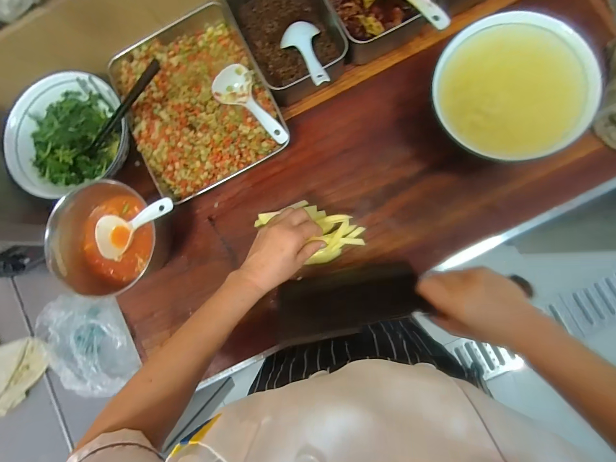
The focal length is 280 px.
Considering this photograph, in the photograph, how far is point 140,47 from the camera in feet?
1.575

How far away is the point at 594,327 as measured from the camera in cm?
104.1

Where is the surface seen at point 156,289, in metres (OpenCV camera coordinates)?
(-0.261, 0.101, 0.488)

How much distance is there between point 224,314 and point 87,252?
0.290 meters

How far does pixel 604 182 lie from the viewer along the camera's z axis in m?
0.463

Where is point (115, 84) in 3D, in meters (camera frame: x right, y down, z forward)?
(-0.331, -0.251, 0.486)

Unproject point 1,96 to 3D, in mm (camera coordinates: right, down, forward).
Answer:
(-489, -215, 452)

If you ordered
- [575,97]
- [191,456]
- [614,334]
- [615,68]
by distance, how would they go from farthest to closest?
[614,334], [615,68], [575,97], [191,456]

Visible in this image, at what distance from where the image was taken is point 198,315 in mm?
333

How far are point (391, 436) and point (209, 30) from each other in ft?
2.056

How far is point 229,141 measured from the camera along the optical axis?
0.441 metres

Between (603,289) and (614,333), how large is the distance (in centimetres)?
17.2

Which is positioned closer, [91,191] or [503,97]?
[503,97]

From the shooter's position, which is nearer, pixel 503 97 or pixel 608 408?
pixel 608 408

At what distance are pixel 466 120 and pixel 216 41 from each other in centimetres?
44.2

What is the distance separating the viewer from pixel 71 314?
1.494ft

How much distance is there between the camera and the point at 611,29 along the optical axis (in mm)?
441

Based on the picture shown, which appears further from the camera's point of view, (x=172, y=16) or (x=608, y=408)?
(x=172, y=16)

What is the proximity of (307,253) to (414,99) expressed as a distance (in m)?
0.329

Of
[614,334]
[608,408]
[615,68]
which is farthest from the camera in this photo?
[614,334]

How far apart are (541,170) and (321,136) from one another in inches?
14.16

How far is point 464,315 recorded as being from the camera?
0.967 feet

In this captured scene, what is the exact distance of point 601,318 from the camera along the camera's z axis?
103.3cm
